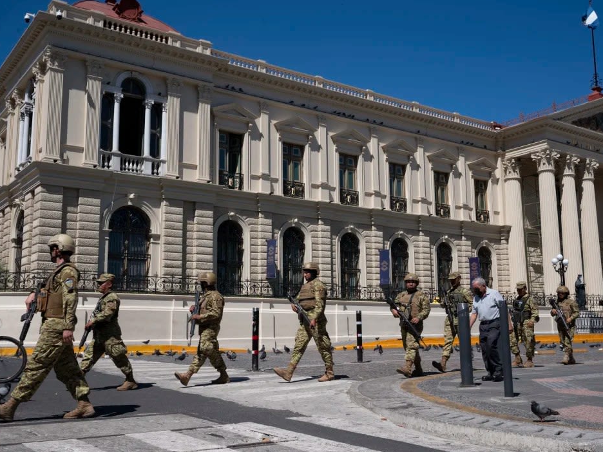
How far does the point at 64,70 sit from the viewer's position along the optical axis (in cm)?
2553

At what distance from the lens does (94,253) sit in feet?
82.4

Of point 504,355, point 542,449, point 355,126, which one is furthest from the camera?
point 355,126

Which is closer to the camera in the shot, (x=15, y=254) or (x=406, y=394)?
(x=406, y=394)

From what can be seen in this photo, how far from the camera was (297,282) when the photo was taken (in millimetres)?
31434

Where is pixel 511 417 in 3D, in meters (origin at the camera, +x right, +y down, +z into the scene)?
(2.15, 1.97, 6.80)

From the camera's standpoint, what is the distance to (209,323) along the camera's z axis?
10.9 meters

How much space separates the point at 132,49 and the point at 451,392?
2217 centimetres

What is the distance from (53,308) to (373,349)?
17.4 m

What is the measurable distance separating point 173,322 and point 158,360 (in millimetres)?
6804

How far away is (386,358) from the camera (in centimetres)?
1828

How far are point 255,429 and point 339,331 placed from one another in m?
21.4

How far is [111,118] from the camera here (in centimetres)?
2716

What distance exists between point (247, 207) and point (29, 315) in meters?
21.5

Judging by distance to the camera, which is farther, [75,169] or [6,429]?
[75,169]

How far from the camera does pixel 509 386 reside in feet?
27.5

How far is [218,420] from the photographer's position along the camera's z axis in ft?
23.9

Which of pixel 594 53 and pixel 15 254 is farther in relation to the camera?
pixel 594 53

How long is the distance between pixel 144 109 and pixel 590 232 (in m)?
27.8

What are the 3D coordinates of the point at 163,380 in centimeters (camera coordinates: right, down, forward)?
(-247, 276, 1190)

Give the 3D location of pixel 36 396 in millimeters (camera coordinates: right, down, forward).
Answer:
(-3757, 2415, 9449)

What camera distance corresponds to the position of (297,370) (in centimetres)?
1375

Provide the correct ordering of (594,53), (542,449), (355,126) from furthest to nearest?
(594,53), (355,126), (542,449)
